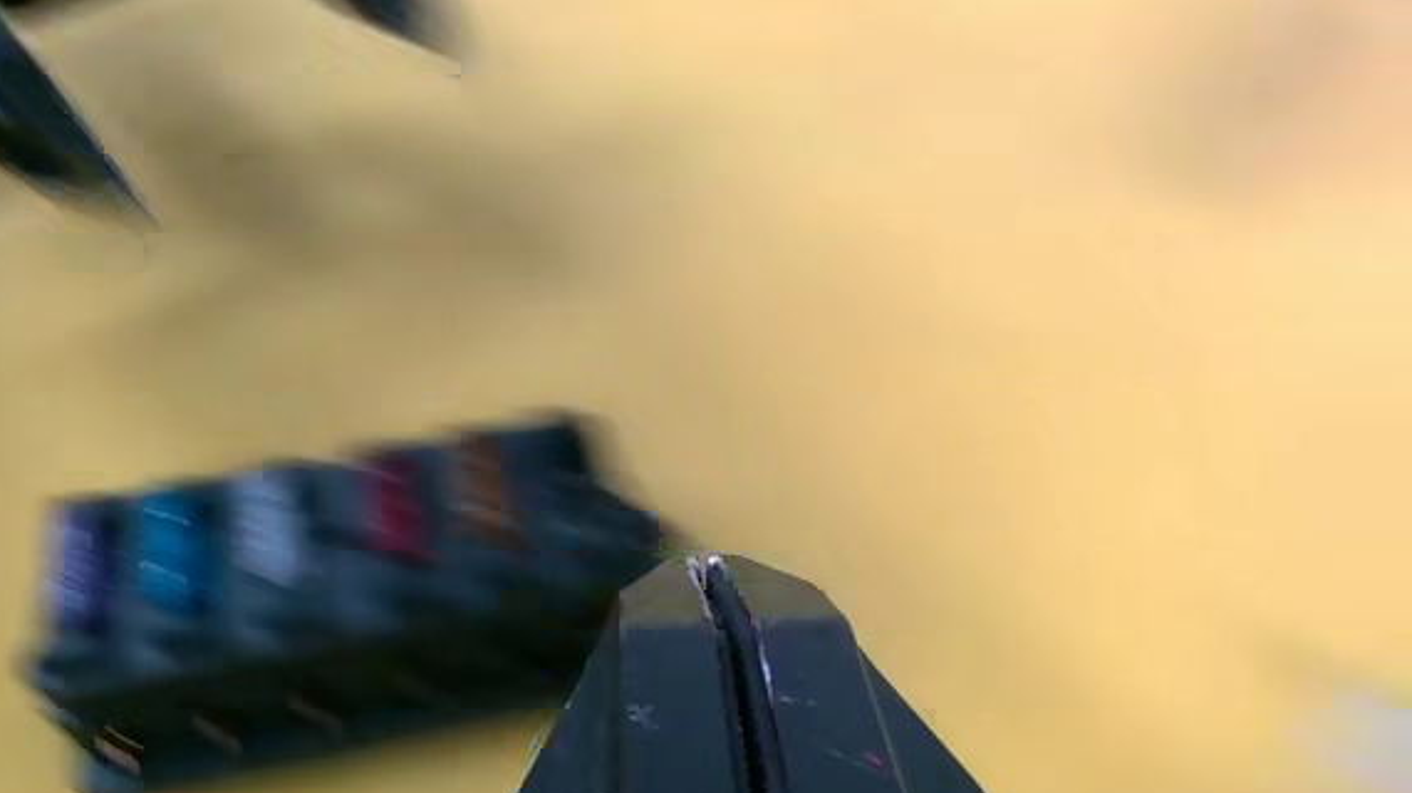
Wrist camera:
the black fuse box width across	4.7 centimeters
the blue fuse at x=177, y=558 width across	1.1 centimeters
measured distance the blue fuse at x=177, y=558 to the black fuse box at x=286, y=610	2.1 centimeters
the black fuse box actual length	9.9 centimeters
